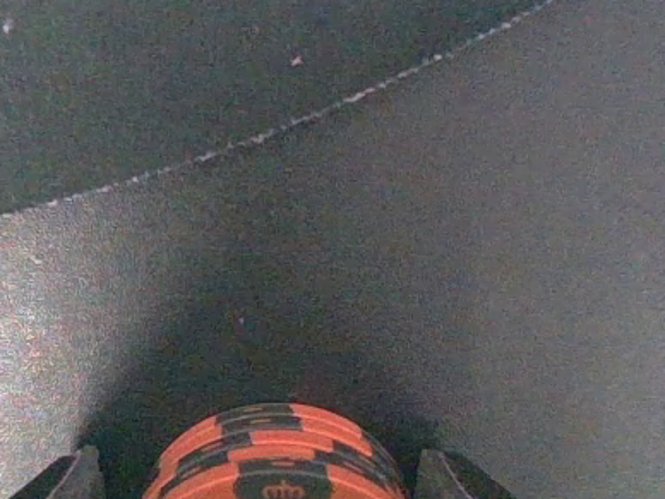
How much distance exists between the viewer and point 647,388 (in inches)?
3.88

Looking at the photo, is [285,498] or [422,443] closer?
[285,498]

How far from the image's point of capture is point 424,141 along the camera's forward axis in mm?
85

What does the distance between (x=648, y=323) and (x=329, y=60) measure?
0.06 meters

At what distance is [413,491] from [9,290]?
2.50 inches

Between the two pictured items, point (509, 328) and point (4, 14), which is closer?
point (4, 14)

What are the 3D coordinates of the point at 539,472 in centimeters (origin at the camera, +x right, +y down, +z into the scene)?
(2.9, 3.2, 10.0)

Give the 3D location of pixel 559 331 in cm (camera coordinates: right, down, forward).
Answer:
(3.0, 1.1, 9.4)

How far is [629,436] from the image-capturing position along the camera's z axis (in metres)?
0.10

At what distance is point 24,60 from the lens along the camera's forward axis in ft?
0.24

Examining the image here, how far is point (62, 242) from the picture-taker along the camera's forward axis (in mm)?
83

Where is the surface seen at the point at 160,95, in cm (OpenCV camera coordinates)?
(-2.0, -1.8, 7.8)

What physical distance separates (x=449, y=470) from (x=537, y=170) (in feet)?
0.13

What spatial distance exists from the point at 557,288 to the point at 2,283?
7.3 centimetres

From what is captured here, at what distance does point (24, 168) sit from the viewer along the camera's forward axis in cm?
7.8

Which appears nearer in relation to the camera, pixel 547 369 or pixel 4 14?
pixel 4 14

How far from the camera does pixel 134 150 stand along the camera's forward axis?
0.260ft

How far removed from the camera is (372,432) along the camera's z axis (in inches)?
3.75

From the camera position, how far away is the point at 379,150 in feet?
0.28

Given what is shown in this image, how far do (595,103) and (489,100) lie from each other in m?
0.01
